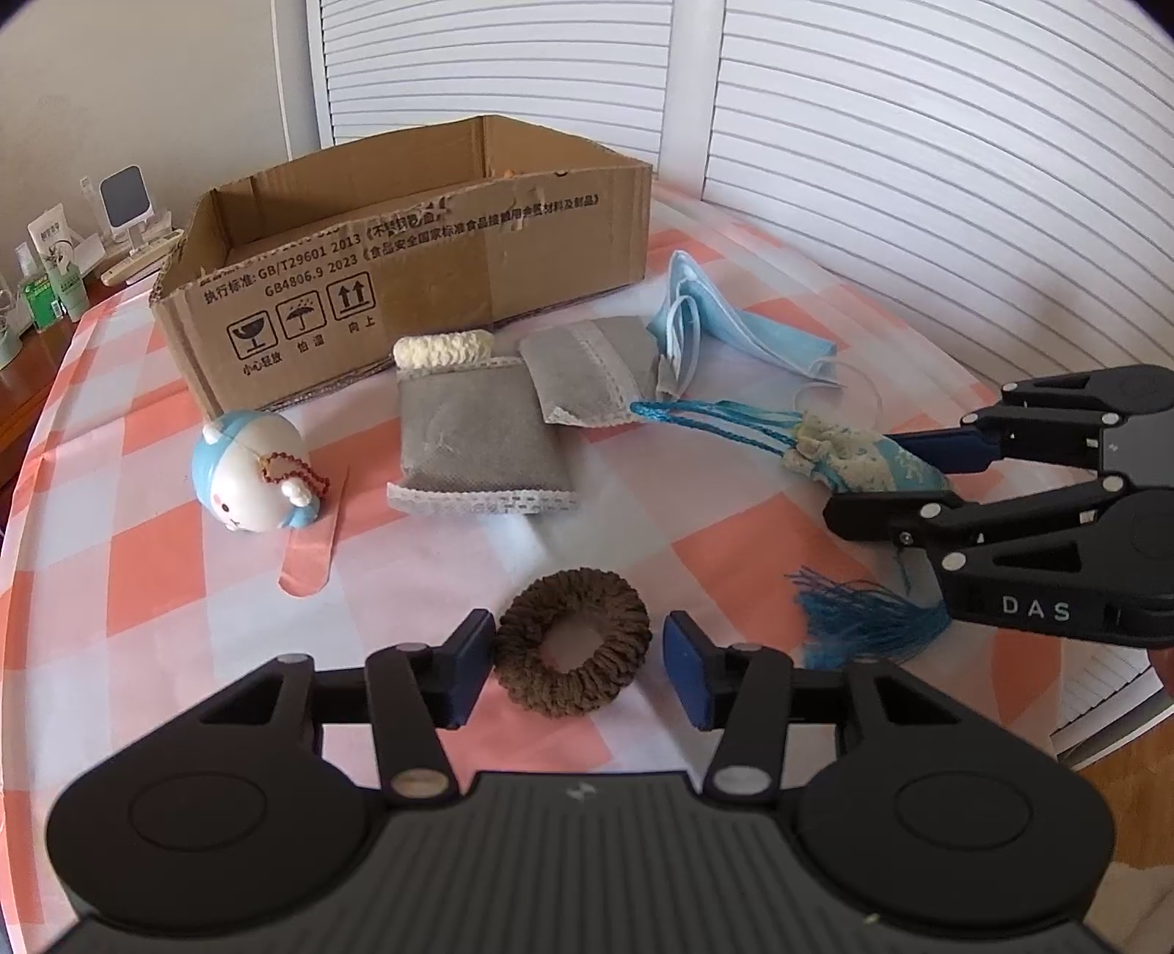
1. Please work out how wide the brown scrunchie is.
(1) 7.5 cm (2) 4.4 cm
2
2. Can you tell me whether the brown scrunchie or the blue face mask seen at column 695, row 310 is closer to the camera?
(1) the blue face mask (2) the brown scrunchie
2
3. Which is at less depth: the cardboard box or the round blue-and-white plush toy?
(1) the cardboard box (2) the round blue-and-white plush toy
2
